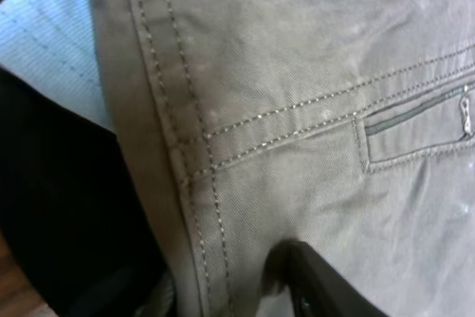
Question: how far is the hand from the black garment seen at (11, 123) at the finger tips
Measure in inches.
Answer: ~3.0 in

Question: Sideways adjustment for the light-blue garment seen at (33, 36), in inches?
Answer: 2.1 in to the left

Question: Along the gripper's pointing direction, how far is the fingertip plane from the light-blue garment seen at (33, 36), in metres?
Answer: ~0.011 m

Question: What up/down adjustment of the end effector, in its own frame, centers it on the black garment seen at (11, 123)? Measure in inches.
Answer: 1.6 in up

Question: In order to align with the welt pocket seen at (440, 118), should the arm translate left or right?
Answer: Right

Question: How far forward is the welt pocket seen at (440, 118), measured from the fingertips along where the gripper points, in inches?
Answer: ~2.2 in

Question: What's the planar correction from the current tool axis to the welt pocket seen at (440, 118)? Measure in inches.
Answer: 3.5 in to the right and 1.0 in up

